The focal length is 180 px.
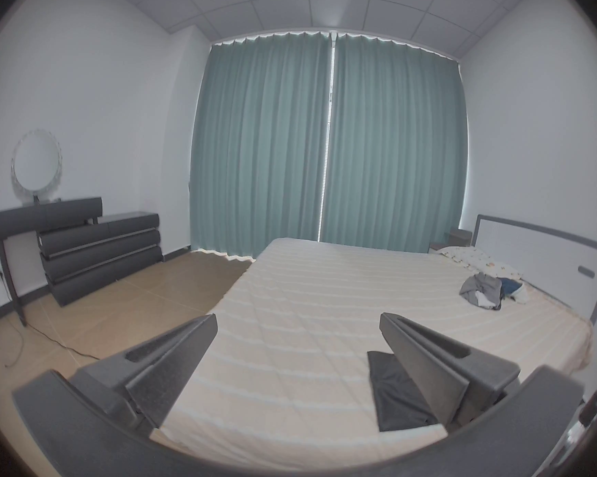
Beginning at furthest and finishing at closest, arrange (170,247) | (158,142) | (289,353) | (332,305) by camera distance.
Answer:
(170,247), (158,142), (332,305), (289,353)

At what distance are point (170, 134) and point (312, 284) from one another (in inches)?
82.47

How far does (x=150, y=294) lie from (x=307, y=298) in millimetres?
1310

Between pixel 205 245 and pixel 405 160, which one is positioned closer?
pixel 405 160

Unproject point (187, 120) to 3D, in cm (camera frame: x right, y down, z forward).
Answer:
(-133.1, -139.8, 165.0)

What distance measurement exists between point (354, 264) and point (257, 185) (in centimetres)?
134.3

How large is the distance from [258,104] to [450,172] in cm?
231.2

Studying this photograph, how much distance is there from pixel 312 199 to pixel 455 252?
1490 mm

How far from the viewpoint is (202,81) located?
1.631m

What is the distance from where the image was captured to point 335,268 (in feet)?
3.348

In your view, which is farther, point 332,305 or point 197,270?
point 197,270

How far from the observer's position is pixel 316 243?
1.563 meters

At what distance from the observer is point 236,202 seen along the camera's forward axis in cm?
195.8

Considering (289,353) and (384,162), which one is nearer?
(289,353)

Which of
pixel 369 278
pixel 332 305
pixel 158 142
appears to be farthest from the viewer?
pixel 158 142

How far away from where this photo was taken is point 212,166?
1.888 meters

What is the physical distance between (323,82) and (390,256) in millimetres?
1891

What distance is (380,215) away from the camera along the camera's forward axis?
1787mm

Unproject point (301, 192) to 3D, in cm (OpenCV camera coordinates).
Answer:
(2.7, -48.6, 184.0)

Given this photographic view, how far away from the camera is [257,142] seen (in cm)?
176.6

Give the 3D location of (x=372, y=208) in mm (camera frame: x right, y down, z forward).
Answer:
(778, -317, 1782)

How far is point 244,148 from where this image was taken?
1.800 m

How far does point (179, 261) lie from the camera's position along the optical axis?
1.823m
